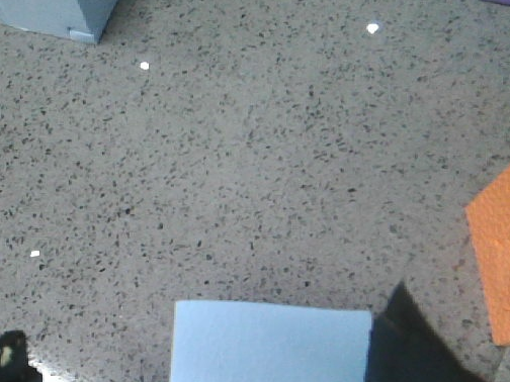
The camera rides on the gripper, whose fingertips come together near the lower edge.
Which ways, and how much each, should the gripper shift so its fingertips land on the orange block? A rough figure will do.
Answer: About 114mm to the right, 7mm up and 89mm forward.
